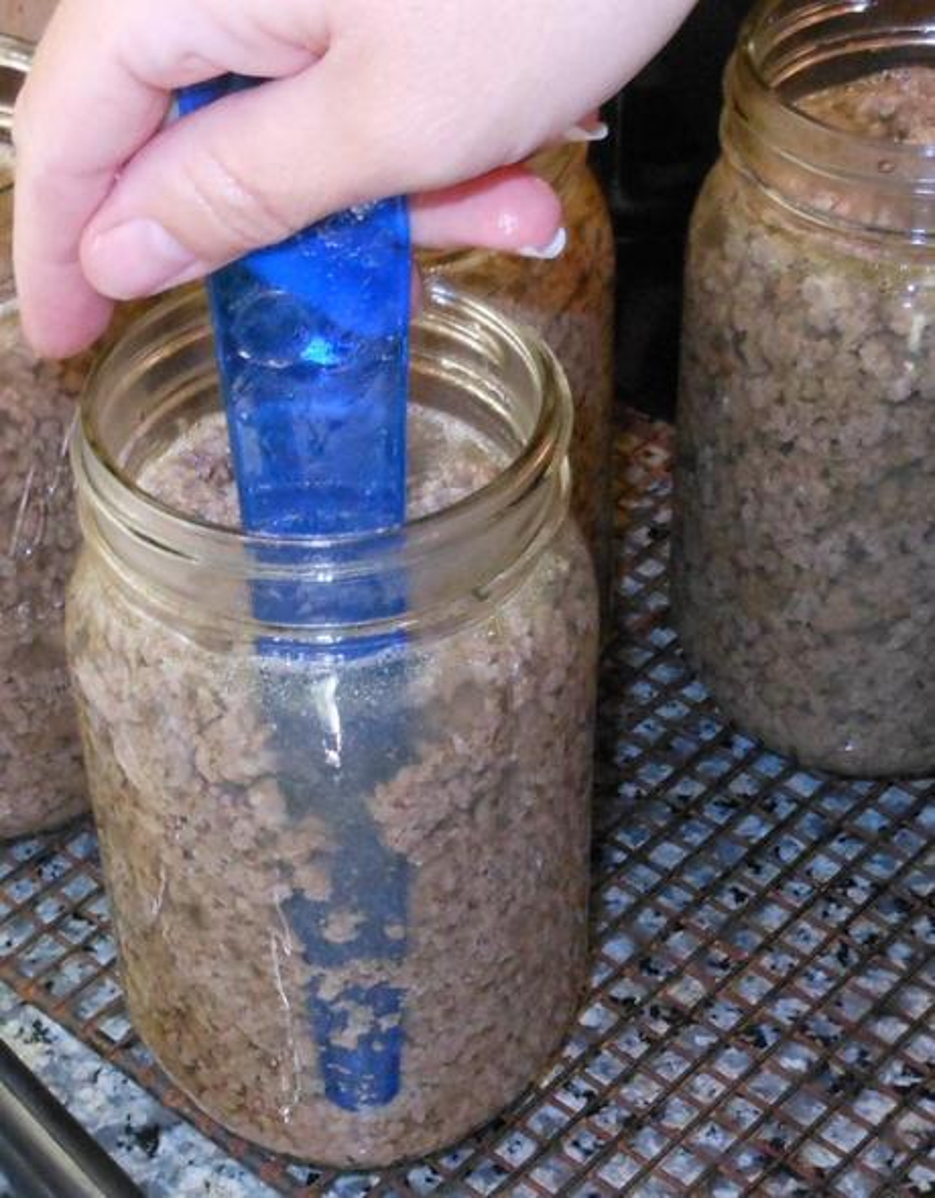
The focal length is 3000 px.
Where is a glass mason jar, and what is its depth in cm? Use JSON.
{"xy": [342, 749], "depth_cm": 52.0}
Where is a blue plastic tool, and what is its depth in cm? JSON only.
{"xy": [326, 483], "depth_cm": 51.2}
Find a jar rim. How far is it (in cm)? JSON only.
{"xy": [348, 550], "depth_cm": 49.8}
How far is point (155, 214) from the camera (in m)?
0.46
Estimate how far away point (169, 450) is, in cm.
56.8
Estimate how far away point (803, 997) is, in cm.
60.5
